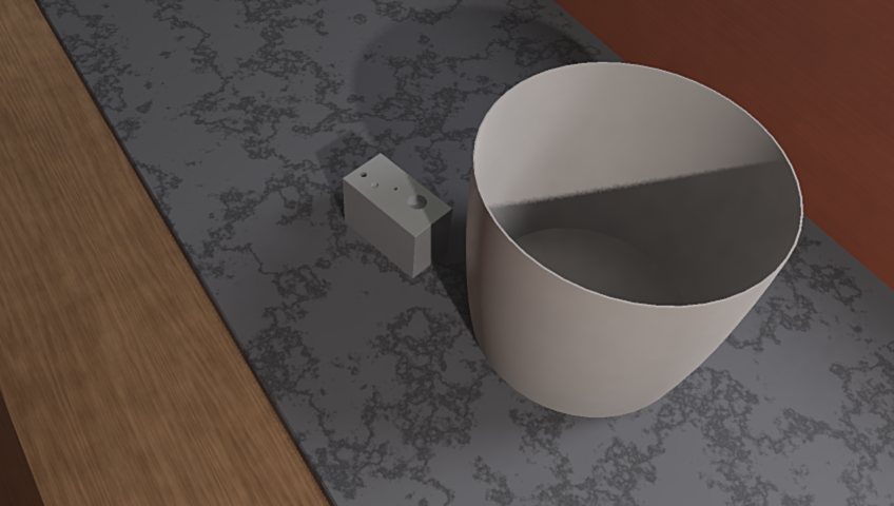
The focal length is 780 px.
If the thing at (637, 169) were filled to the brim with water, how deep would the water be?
approx. 207 mm
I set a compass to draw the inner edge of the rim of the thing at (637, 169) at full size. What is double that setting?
approx. 253 mm
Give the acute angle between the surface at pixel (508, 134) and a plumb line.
approx. 2°
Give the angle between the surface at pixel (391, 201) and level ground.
approx. 0°
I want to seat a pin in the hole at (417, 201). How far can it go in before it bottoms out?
approx. 9 mm
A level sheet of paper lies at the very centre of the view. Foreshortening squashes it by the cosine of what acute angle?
approx. 37°
